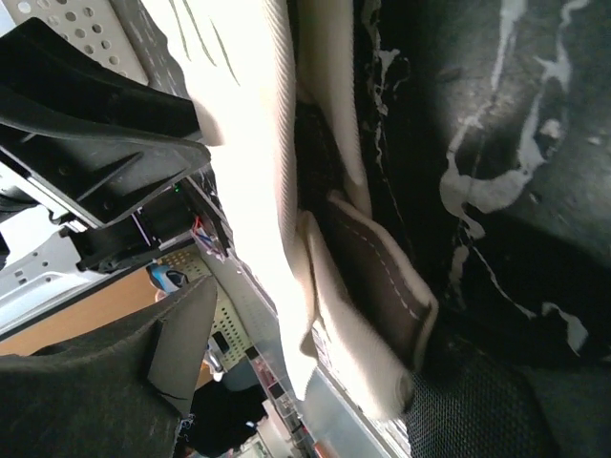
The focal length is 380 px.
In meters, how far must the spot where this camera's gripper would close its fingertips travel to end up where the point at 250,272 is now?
0.282

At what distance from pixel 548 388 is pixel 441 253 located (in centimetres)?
6.8

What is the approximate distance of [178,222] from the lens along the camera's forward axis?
490 millimetres

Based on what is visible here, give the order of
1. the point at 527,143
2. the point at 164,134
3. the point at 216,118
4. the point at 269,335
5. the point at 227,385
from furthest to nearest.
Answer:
1. the point at 227,385
2. the point at 269,335
3. the point at 164,134
4. the point at 216,118
5. the point at 527,143

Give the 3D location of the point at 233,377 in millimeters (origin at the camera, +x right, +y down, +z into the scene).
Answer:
(-522, 1035, 2676)

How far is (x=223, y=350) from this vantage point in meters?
0.834

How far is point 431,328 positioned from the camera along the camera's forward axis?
9.0 centimetres

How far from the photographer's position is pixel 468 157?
0.086 meters

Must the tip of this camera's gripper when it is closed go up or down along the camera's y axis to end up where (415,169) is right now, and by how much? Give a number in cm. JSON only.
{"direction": "up", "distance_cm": 3.7}

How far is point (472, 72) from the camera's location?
75 mm

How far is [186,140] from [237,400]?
106.83 inches

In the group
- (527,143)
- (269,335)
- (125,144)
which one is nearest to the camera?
(527,143)

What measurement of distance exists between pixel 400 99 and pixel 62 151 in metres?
0.190

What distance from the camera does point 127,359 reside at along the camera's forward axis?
7.2cm

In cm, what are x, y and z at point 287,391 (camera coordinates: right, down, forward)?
(-3.6, 30.9, 72.6)

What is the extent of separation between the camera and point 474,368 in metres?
0.067

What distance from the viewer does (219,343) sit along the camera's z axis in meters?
0.821

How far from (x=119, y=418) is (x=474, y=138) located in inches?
3.61

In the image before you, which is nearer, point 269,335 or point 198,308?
point 198,308

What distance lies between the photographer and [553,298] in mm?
85

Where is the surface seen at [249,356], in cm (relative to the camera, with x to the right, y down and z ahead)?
(-13.0, 28.3, 85.7)

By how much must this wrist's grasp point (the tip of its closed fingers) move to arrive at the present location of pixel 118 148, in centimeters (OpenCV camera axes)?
(-10.0, -6.6, 5.3)

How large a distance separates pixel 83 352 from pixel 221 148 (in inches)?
5.41

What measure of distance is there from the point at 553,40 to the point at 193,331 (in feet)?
0.356

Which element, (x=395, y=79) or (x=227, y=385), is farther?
(x=227, y=385)

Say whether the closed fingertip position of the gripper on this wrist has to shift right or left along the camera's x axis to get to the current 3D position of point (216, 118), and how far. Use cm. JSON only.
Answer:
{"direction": "left", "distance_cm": 4.0}

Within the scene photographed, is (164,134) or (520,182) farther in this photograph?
(164,134)
